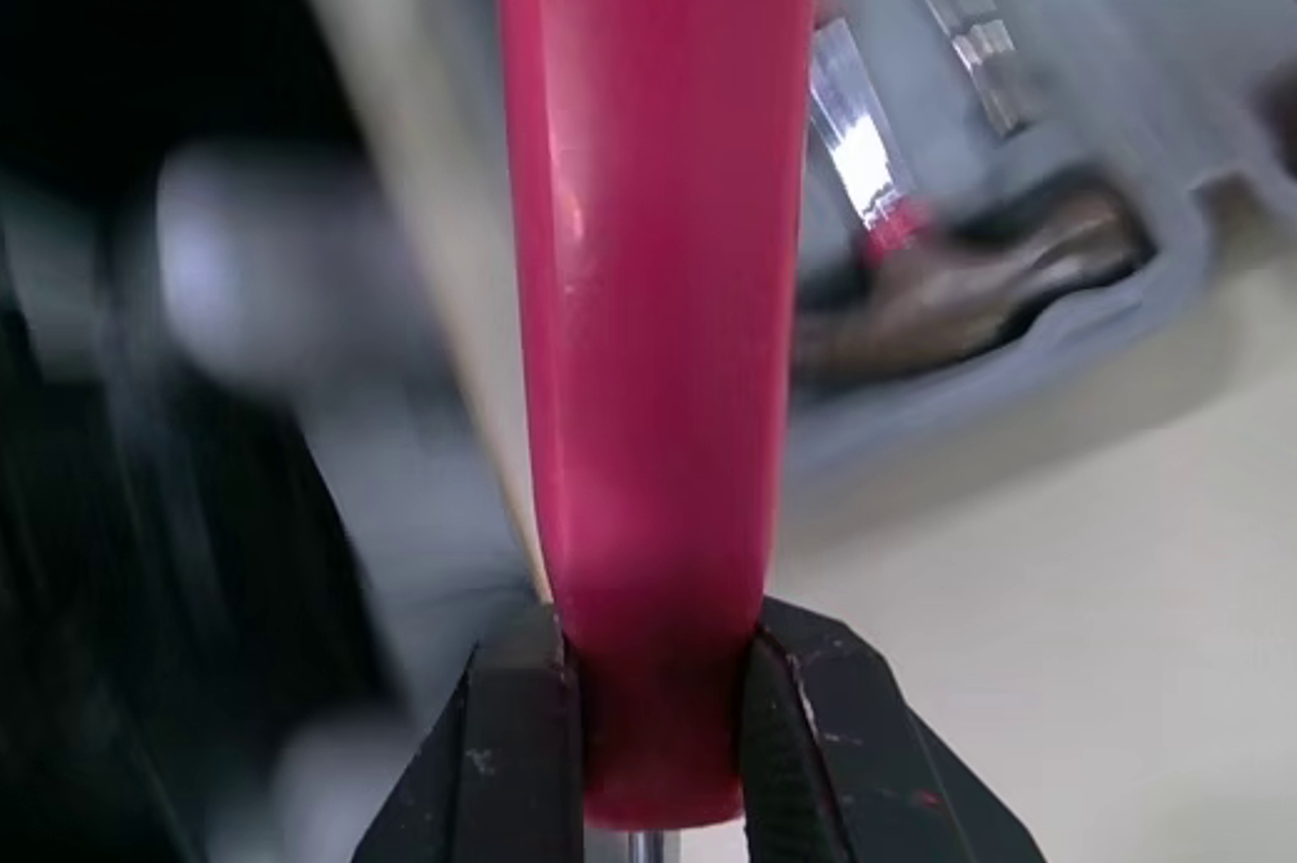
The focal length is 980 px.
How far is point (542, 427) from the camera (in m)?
0.081
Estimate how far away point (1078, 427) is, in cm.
18.2
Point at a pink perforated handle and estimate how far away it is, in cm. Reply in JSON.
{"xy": [654, 63], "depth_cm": 6.8}
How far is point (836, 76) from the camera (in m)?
0.209
